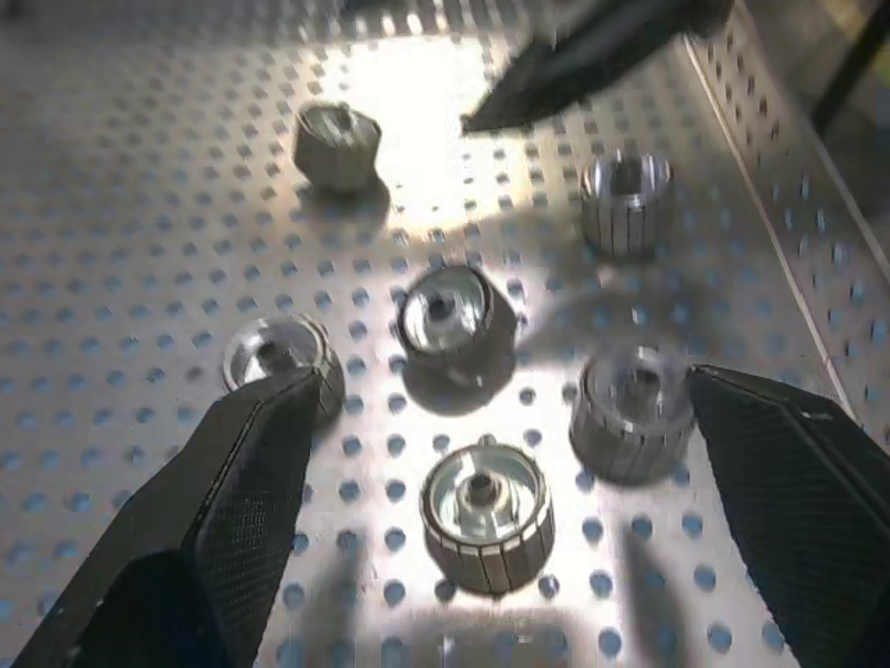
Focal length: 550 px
Distance of the small silvery metal roller near column 626, row 188 from the lens? Give it in mm.
Around 208 millimeters

How wide is the small silvery metal roller near column 626, row 188, so I know how far to open the claw? Give it in mm.
Around 33 millimeters

